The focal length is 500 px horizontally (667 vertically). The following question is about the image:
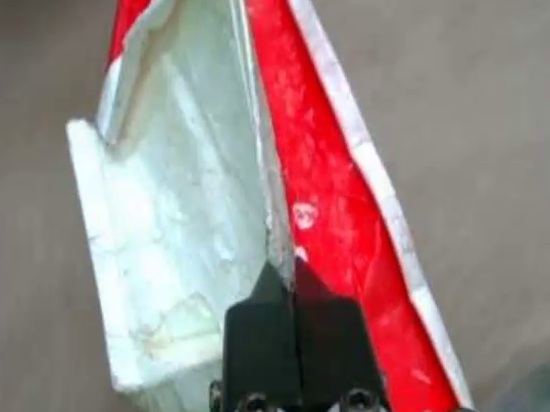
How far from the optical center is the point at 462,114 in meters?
0.377

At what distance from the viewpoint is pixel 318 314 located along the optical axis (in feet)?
0.370

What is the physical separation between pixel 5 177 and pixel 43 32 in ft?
0.417

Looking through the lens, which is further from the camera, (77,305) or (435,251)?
(435,251)

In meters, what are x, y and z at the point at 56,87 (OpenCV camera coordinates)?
(-0.153, -0.062, 0.345)

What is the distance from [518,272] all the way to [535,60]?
0.644 ft

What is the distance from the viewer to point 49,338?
0.778 ft

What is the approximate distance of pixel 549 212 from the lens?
32.7 cm

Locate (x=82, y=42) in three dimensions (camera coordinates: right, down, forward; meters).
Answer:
(-0.147, -0.093, 0.378)

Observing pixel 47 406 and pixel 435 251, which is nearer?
pixel 47 406

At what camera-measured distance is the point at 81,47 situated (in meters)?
0.375

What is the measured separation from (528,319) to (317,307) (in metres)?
0.207

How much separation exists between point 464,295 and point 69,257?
0.216m

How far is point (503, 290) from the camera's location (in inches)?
11.28

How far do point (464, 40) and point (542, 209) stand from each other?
153mm

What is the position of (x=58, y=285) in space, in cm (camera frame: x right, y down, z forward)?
(-11.2, 3.1, 25.4)

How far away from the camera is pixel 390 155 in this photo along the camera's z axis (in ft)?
1.123

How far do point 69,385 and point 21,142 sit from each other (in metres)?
0.142

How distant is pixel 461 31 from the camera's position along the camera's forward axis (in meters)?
0.445

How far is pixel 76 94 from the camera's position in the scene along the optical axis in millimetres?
343
